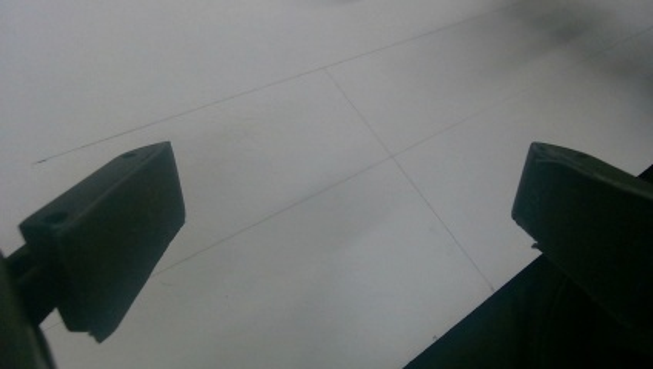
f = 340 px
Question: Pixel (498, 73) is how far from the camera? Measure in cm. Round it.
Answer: 30cm

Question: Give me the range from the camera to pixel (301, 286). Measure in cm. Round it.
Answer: 19cm

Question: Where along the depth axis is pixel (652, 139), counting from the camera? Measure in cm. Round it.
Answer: 30cm

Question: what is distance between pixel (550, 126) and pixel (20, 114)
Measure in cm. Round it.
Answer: 38cm

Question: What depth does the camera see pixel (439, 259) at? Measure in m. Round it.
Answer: 0.21m

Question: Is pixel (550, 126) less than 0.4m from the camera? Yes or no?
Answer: Yes

